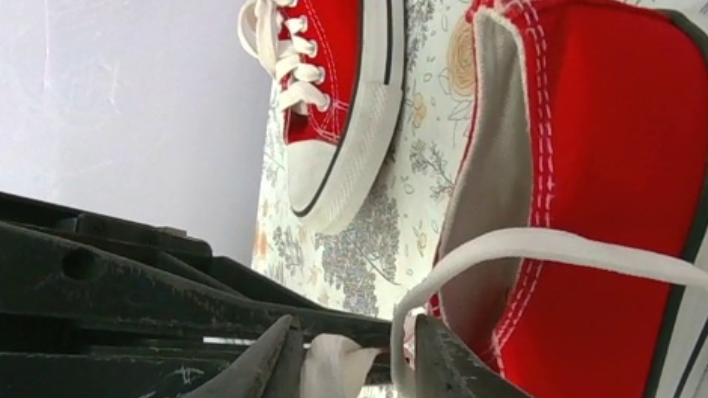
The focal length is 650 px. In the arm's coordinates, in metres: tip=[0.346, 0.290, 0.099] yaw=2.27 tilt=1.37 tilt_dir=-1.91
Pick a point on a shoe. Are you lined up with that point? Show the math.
Shoe: at (321, 17)
Spot straight below the gripper: (491, 326)
Error right in the picture ≈ -0.178 m
Error up in the picture ≈ 0.168 m
Picture right, in the arm's axes = (cos(yaw), sin(yaw)) = (cos(2.27), sin(2.27)) = (-0.644, 0.765)
Picture up, in the arm's axes = (-sin(yaw), cos(yaw)) = (-0.765, -0.644)
Move = error right × picture right + error up × picture up = -0.178 × (-0.644, 0.765) + 0.168 × (-0.765, -0.644) = (-0.014, -0.244) m
Goal = tip + move = (0.346, 0.290) + (-0.014, -0.244) = (0.332, 0.046) m
Length of the move = √((-0.014)² + (-0.244)²) = 0.244 m
Lined up (within 0.02 m)? 0.244 ≥ 0.02, so no
